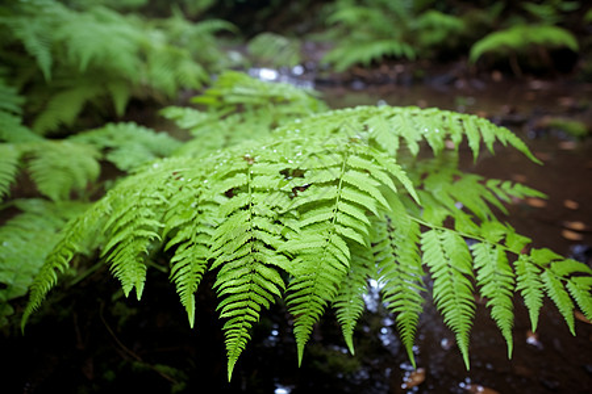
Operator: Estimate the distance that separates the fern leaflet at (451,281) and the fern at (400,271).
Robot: 4.7cm.
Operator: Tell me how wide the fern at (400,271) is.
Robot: 4.1cm.
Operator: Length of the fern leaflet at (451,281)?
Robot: 13.2cm.
